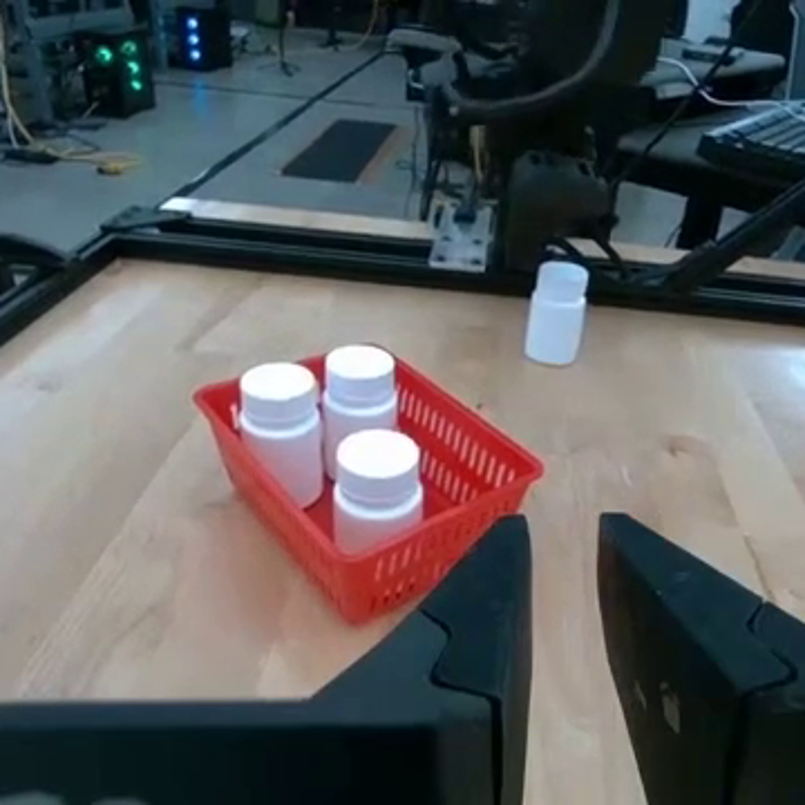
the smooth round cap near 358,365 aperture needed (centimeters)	3.3
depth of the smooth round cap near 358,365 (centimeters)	37.7
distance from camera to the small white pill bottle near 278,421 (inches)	13.9
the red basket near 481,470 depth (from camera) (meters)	0.379
